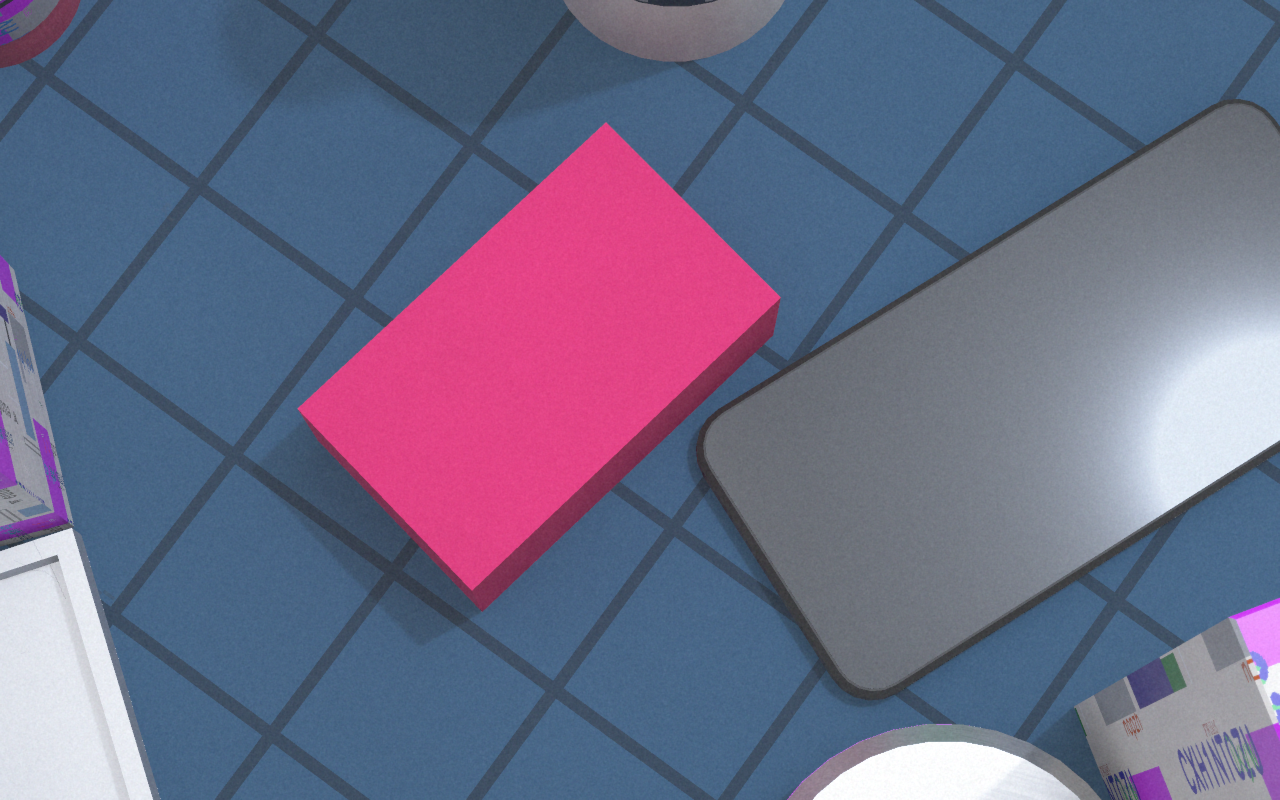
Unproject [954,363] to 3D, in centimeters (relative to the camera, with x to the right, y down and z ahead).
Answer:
(7.1, -0.8, 64.9)

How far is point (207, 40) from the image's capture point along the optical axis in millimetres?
673

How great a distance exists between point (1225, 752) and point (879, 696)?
137 mm

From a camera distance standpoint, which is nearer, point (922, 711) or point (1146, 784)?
point (1146, 784)

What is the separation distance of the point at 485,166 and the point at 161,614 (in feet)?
0.414

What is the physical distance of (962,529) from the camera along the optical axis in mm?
642

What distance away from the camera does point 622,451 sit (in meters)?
0.619

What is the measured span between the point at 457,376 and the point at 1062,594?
0.146m

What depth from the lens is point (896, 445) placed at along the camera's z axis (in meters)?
0.646

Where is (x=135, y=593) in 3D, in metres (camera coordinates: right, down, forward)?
(-0.113, 0.043, 0.648)

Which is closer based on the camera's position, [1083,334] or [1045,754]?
[1045,754]

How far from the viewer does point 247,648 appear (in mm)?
646

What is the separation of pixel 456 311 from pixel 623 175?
47 mm

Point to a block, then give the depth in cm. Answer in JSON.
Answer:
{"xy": [543, 366], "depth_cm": 61.8}

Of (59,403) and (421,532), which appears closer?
(421,532)

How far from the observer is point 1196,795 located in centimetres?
54.7

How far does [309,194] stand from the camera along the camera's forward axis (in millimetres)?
666

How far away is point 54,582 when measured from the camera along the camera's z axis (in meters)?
0.646
